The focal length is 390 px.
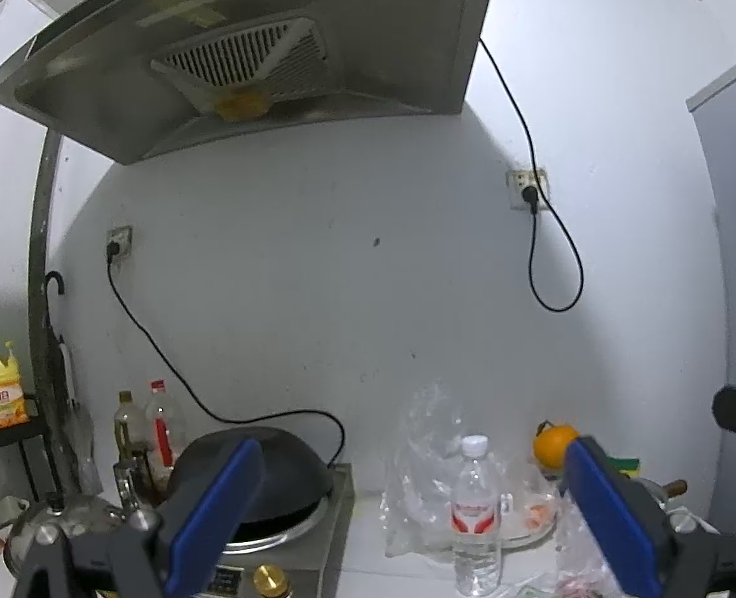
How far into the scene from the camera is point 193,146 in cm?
87.9

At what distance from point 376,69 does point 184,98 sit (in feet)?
1.429

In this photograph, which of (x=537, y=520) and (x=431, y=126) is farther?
(x=431, y=126)

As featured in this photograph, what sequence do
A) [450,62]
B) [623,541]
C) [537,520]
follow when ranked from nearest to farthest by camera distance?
1. [623,541]
2. [537,520]
3. [450,62]

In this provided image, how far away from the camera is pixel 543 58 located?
0.790 meters

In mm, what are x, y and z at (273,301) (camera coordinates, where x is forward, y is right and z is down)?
(824, -204, 3)

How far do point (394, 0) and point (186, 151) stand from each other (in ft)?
2.137

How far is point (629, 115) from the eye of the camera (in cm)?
75.6

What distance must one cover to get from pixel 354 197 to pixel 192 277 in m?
0.415

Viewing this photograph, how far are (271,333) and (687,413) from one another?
102.3cm

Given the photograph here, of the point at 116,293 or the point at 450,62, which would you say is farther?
the point at 116,293

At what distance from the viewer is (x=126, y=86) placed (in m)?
0.605

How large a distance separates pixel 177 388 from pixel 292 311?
1.135 ft

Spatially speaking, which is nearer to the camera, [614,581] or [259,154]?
[614,581]

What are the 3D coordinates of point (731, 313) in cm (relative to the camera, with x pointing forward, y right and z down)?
(50.4, 69.2, 0.8)

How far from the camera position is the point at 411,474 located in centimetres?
52.8

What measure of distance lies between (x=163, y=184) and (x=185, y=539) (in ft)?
3.325

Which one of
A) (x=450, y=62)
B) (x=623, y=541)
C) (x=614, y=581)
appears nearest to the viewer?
(x=623, y=541)

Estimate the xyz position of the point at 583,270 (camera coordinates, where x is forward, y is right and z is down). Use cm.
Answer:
(75.2, 46.3, -7.1)

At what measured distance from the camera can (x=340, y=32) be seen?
1.882 ft

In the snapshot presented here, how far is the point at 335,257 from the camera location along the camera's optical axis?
81.4cm

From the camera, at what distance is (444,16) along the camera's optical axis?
481mm

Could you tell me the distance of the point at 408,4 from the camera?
473 mm
